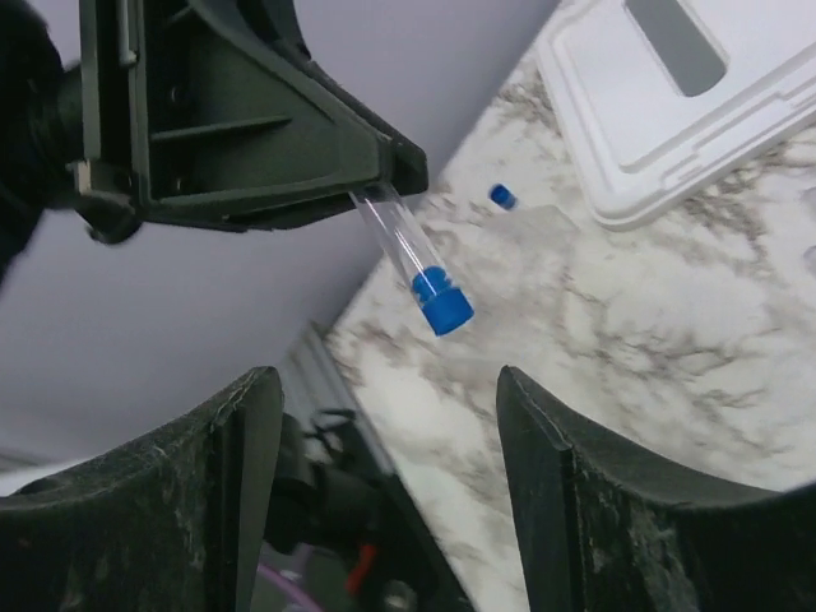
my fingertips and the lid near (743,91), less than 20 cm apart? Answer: No
